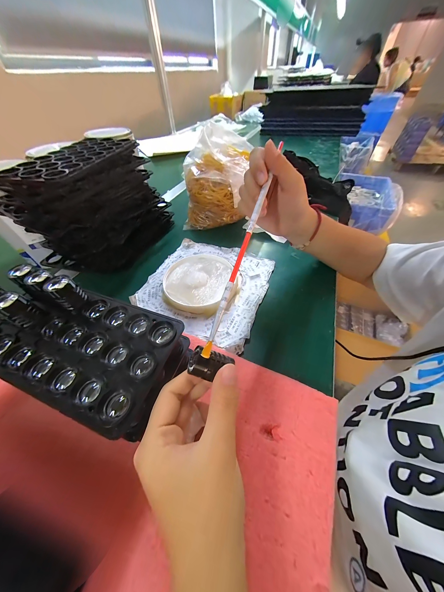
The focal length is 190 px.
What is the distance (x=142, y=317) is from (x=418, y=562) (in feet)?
0.945

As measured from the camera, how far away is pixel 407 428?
0.196 metres

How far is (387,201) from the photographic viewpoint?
3.734 ft

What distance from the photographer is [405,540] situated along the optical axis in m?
0.148

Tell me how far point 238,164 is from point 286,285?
0.826 feet

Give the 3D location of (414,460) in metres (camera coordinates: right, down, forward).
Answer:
(0.191, 0.164, 0.187)

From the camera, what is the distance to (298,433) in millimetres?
183

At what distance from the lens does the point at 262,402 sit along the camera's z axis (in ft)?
0.661

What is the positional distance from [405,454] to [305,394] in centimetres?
11.4

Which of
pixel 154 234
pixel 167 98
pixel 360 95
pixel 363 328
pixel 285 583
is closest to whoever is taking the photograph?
pixel 285 583

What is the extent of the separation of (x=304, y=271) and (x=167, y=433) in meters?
0.313

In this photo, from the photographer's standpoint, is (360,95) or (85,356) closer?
(85,356)

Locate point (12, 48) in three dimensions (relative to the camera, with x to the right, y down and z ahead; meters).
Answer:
(-1.477, -1.740, 1.324)

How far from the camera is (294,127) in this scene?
98.4cm

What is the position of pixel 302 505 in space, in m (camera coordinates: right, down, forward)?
(0.066, 0.170, 0.152)

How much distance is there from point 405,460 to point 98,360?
0.316 m

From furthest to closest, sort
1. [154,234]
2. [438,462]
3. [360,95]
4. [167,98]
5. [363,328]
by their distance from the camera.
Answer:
[167,98] → [360,95] → [363,328] → [154,234] → [438,462]

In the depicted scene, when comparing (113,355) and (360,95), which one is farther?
(360,95)

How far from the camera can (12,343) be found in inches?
6.89

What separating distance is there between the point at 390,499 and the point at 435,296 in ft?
0.781

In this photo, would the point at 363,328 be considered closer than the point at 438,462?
No

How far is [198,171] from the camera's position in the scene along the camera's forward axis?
0.371m

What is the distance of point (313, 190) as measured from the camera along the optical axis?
1.597 ft
